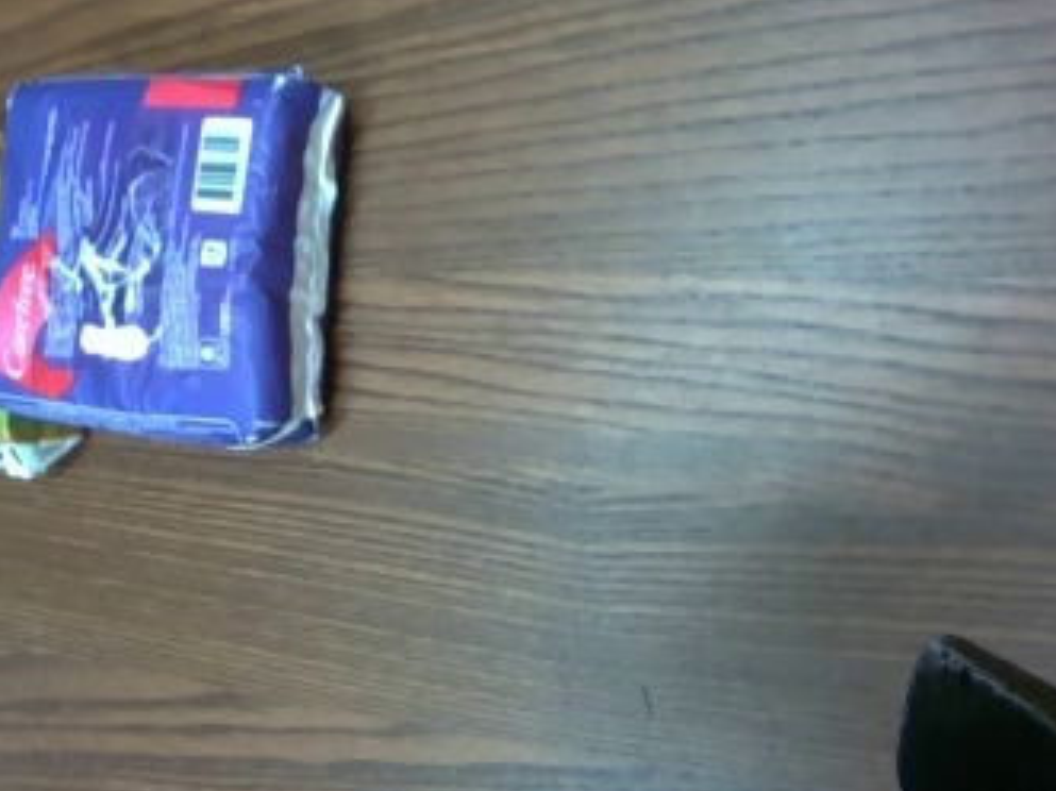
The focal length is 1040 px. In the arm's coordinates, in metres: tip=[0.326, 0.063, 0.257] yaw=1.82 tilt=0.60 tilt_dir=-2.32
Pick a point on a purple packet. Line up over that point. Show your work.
Purple packet: pixel (167, 170)
Spot straight below the gripper: (681, 470)
Gap right in the picture ≈ -0.166 m
Gap up in the picture ≈ 0.102 m
Picture right, in the arm's axes = (cos(yaw), sin(yaw)) = (cos(1.82), sin(1.82)) = (-0.247, 0.969)
Picture up, in the arm's axes = (-sin(yaw), cos(yaw)) = (-0.969, -0.247)
Move = gap right · picture right + gap up · picture up = -0.166 · (-0.247, 0.969) + 0.102 · (-0.969, -0.247) = (-0.058, -0.186) m
Goal = tip + move = (0.326, 0.063) + (-0.058, -0.186) = (0.268, -0.123) m
Length of the move = √((-0.058)² + (-0.186)²) = 0.195 m
Lined up already (within 0.02 m)? 0.195 ≥ 0.02, so no
